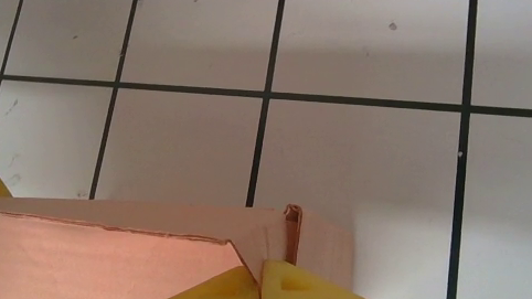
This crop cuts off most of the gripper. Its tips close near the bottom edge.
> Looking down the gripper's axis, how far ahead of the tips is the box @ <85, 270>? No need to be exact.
about 2 centimeters
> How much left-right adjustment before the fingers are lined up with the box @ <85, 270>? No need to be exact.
5 centimeters left
